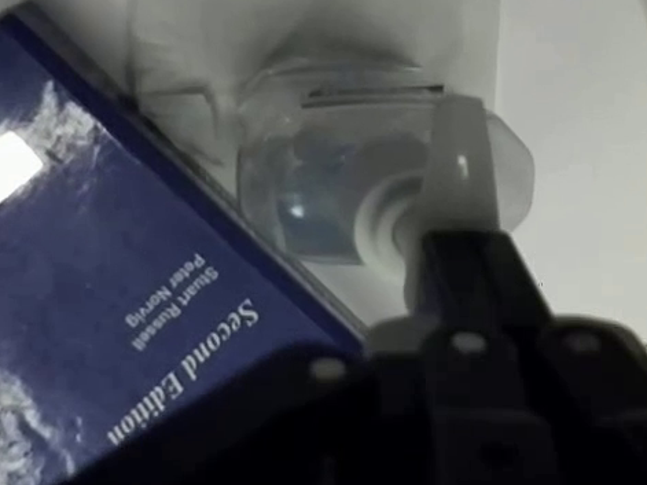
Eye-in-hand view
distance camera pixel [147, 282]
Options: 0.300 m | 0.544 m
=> 0.300 m
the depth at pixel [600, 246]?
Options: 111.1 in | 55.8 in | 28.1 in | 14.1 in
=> 14.1 in
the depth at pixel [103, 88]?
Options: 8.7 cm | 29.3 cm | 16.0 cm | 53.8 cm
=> 29.3 cm
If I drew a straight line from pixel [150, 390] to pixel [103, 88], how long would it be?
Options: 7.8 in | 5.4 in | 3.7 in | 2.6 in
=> 3.7 in
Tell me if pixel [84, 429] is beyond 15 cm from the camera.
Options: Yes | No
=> Yes
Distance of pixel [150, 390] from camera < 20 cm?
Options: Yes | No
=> No
